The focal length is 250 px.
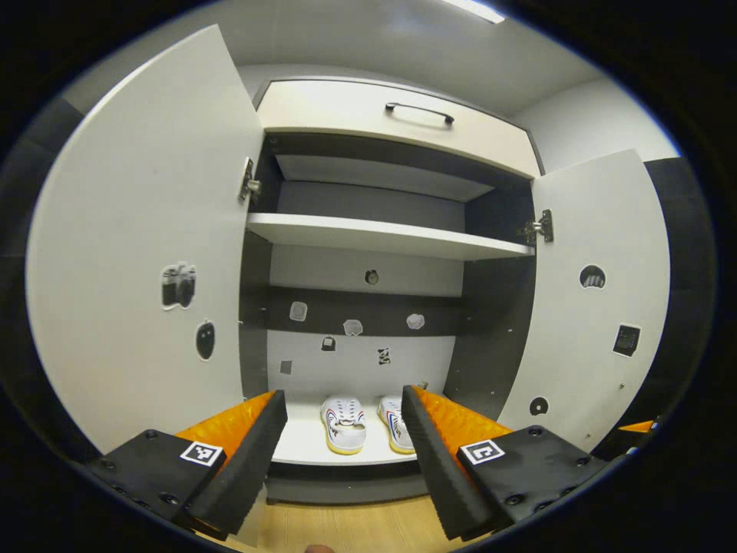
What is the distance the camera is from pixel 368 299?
1.976 feet

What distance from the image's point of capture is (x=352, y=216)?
567 mm

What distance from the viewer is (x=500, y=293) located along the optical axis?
1.596 feet

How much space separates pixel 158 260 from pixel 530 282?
0.529 metres

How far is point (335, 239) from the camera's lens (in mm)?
418

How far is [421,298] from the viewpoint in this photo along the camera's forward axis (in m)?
0.633

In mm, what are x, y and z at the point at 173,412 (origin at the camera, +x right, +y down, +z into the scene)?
(-149, 123, 116)

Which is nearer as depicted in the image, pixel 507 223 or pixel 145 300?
pixel 145 300

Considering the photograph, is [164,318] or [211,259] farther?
[211,259]

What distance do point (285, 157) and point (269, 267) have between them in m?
0.285

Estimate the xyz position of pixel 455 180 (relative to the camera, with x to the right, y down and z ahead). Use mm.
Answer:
(189, -228, 462)

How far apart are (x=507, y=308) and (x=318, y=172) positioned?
1.688ft

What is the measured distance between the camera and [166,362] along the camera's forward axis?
0.412 ft

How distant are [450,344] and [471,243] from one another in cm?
41.3

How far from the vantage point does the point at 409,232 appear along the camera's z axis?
1.119ft

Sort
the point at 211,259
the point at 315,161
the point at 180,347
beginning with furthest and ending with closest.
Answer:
1. the point at 315,161
2. the point at 211,259
3. the point at 180,347

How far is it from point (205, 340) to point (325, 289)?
385 mm

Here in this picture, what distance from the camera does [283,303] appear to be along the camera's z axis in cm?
55.7

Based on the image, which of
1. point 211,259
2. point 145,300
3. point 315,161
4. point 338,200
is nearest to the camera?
point 145,300

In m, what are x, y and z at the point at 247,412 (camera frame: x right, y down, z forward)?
(-0.062, 0.083, 0.099)

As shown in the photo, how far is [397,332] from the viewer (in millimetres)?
624

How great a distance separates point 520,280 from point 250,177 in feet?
1.676

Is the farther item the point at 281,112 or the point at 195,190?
the point at 281,112
